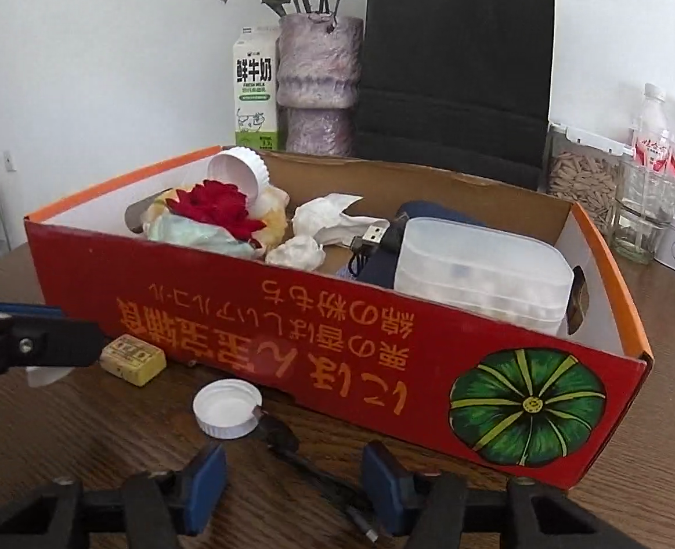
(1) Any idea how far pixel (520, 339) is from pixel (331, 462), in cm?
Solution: ~8.8 centimetres
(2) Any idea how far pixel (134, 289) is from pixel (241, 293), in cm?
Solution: ~6.5 centimetres
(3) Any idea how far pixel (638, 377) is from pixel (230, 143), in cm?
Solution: ~81.2 centimetres
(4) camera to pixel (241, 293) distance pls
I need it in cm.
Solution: ~16.8 centimetres
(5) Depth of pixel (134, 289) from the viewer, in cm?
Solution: ~19.4 centimetres
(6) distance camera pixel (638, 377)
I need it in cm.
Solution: ~11.9 centimetres
